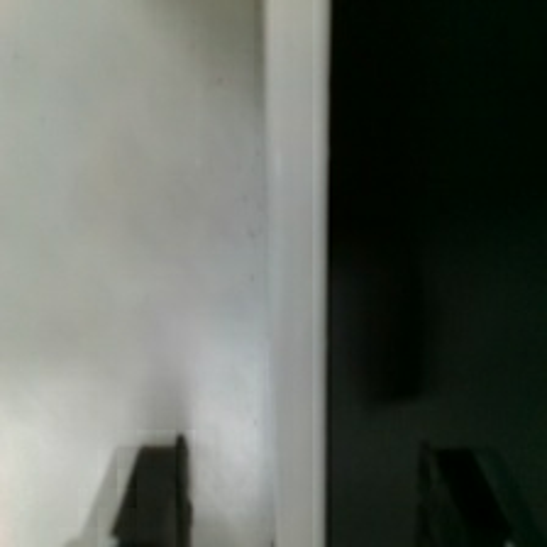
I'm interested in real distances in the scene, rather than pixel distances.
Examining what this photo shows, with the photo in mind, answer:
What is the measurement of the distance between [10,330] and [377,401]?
7.9cm

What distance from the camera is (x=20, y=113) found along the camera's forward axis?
0.211 feet

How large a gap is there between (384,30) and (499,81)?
0.085 feet

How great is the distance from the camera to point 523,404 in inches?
3.86

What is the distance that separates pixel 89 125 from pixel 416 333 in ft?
0.24

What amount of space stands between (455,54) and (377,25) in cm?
1.7

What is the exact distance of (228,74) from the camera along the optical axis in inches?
2.63

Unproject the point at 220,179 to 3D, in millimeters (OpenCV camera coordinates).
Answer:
(-10, -9, 70)

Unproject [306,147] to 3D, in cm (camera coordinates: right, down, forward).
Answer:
(0.5, -1.2, 6.8)

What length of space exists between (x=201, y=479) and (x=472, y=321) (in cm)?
6.6

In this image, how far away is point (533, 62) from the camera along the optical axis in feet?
0.26

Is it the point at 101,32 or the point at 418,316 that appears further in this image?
the point at 418,316

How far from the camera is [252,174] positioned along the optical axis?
0.232 feet

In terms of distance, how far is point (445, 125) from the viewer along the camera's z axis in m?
0.08

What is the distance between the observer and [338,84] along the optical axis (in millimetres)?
76

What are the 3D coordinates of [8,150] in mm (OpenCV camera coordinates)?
(-46, -11, 66)

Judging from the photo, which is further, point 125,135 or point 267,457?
point 267,457

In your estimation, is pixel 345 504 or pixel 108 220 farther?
pixel 345 504

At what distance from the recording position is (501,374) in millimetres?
95

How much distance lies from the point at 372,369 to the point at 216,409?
3.6cm

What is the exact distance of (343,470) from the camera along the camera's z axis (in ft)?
0.31
